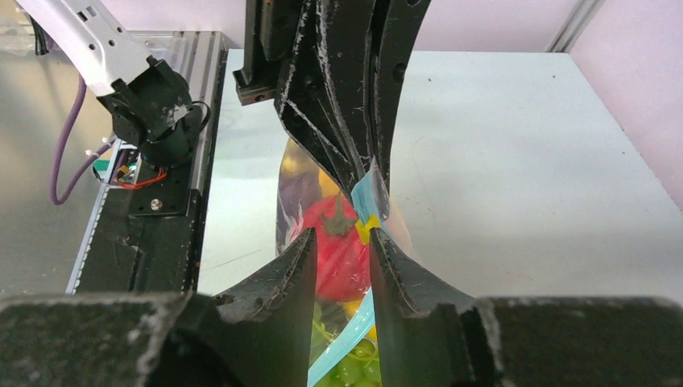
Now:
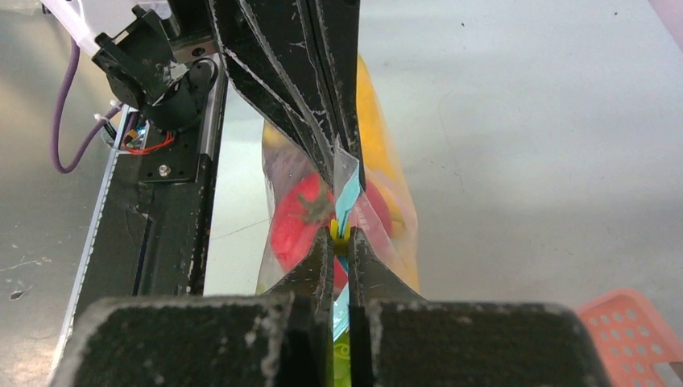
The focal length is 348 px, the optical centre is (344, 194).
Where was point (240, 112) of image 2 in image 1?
[229, 151]
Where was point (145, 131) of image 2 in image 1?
[136, 167]
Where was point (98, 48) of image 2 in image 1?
[112, 91]
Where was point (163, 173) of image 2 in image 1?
[155, 207]
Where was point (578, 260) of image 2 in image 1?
[539, 285]
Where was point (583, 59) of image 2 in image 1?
[531, 112]
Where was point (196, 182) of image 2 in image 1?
[187, 216]
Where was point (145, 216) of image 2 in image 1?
[135, 248]
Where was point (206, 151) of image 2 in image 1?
[197, 186]
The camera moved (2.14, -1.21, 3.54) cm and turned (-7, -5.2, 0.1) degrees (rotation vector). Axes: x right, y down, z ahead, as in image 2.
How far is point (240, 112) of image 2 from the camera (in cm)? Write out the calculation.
In image 1: (229, 151)
Lens distortion: small
Corrected for the turn = (229, 151) rotated by (7, 5.2, -0.1) degrees = (261, 109)
Parallax in x = 261 - 240 = 21 px
Pixels from centre = 261 - 344 = -83 px
Depth = (focal length * move right - pixels from centre * move ahead) / parallax = (348 * 2.14 - (-83) * 3.54) / 21 = (744.72 - (-293.82)) / 21 = 1038.54 / 21 = 49.5 cm
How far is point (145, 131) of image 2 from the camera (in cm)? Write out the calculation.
In image 1: (136, 167)
Lens distortion: small
Corrected for the turn = (136, 167) rotated by (7, 5.2, -0.1) degrees = (174, 126)
Parallax in x = 174 - 145 = 29 px
Pixels from centre = 174 - 344 = -170 px
Depth = (focal length * move right - pixels from centre * move ahead) / parallax = (348 * 2.14 - (-170) * 3.54) / 29 = (744.72 - (-601.8)) / 29 = 1346.52 / 29 = 46.4 cm
